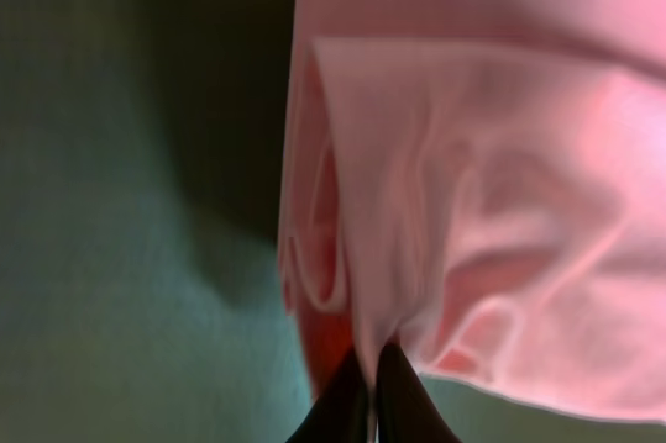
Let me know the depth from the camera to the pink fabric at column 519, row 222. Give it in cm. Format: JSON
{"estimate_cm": 10.4}
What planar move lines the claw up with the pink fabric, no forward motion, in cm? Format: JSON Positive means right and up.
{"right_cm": 4.0, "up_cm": 2.6}
